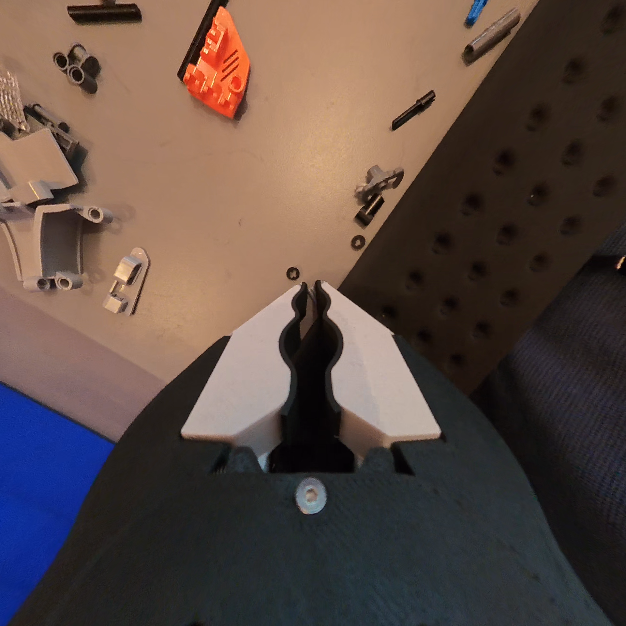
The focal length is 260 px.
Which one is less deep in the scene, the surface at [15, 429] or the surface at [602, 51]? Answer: surface at [602, 51]
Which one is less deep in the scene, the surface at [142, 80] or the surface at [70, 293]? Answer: surface at [142, 80]
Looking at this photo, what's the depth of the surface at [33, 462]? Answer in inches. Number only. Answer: 5
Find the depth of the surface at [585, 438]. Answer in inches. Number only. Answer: 5
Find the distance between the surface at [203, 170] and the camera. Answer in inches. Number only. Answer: 5
